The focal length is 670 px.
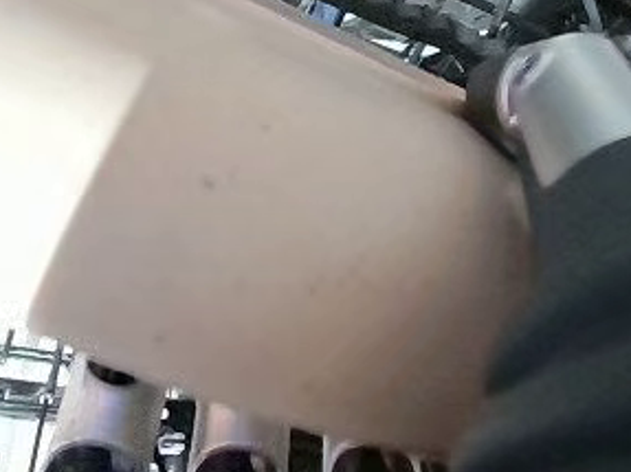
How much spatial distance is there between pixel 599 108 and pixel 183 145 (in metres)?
0.047

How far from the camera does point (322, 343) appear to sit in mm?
85

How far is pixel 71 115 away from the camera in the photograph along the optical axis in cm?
7.5

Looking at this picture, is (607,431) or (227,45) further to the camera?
(227,45)

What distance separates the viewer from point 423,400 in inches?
3.51

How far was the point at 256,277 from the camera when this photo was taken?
81mm

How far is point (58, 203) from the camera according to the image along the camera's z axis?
76 millimetres

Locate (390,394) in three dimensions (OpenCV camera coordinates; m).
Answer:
(0.010, 0.020, 0.088)

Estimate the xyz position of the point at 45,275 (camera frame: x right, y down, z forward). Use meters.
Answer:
(-0.032, 0.005, 0.078)

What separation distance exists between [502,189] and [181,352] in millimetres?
47

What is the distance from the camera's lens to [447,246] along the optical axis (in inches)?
3.39

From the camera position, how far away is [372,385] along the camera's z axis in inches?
3.44

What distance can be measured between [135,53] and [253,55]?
0.050 ft

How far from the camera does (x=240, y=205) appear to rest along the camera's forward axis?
0.080m

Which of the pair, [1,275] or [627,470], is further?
[1,275]

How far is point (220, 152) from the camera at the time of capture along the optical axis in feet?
0.258

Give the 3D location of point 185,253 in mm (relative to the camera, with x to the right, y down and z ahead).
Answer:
(-15, 2, 80)

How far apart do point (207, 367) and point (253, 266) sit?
1.4 centimetres

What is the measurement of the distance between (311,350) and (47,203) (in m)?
0.036

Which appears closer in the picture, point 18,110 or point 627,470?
point 627,470

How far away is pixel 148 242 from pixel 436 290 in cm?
3.6
